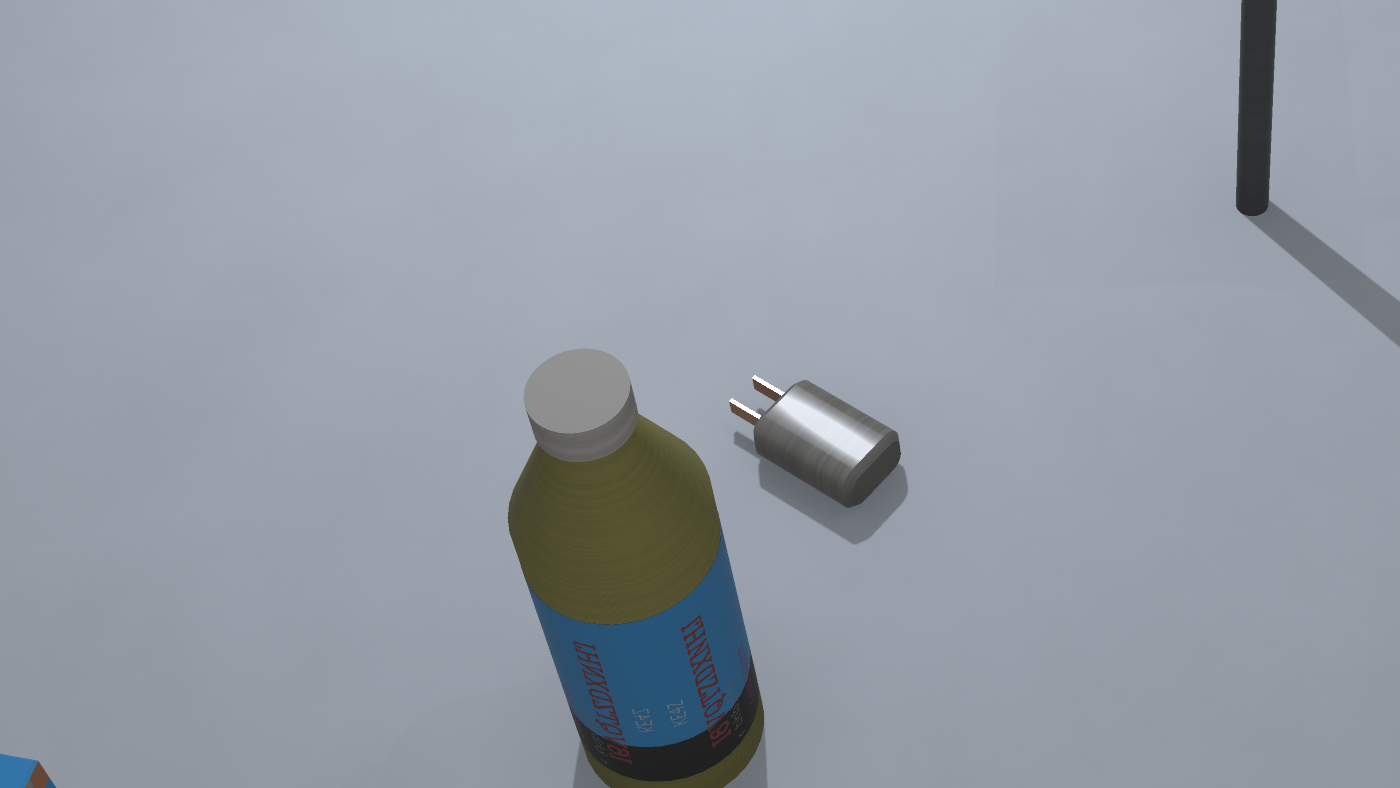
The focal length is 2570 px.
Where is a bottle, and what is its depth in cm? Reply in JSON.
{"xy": [632, 583], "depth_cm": 73.3}
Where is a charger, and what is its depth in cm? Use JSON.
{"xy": [822, 441], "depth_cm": 88.7}
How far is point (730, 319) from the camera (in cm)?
95.3
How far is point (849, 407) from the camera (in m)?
0.896
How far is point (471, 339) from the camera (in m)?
0.966
